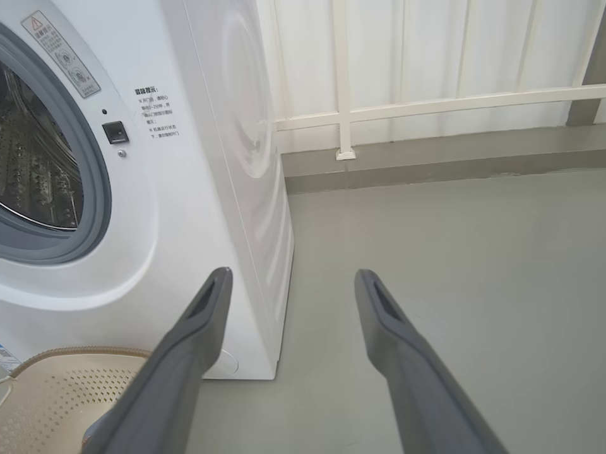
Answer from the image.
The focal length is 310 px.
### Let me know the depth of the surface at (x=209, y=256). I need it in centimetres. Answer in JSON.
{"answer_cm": 36.8}

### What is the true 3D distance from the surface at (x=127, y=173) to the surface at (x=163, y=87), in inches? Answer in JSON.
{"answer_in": 4.6}

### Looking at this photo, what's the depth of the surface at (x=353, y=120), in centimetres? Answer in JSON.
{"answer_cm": 108.8}

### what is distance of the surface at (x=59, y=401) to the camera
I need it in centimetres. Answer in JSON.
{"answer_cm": 49.0}

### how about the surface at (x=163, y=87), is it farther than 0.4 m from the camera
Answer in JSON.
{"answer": false}

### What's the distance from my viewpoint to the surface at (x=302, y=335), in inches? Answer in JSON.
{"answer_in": 24.1}

